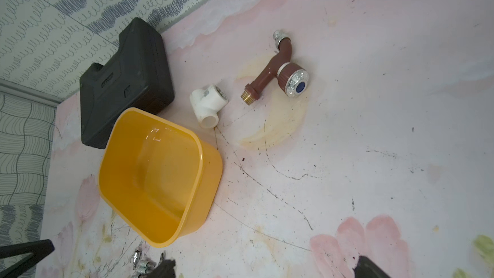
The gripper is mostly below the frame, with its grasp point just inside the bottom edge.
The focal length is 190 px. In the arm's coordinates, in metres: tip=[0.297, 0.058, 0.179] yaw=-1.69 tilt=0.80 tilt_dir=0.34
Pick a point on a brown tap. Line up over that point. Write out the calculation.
Brown tap: pixel (282, 71)
Where the gripper would land: (318, 232)
Error right in the picture ≈ -0.032 m
Error up in the picture ≈ 0.198 m
Picture right, in the arm's axes = (cos(yaw), sin(yaw)) = (cos(-1.69), sin(-1.69)) = (-0.119, -0.993)
Picture up, in the arm's axes = (-sin(yaw), cos(yaw)) = (0.993, -0.119)
Move = error right × picture right + error up × picture up = -0.032 × (-0.119, -0.993) + 0.198 × (0.993, -0.119) = (0.200, 0.008) m
Goal = tip + move = (0.297, 0.058) + (0.200, 0.008) = (0.497, 0.066) m
Length of the move = √(0.200² + 0.008²) = 0.200 m
Lined up already (within 0.02 m)? 0.200 ≥ 0.02, so no
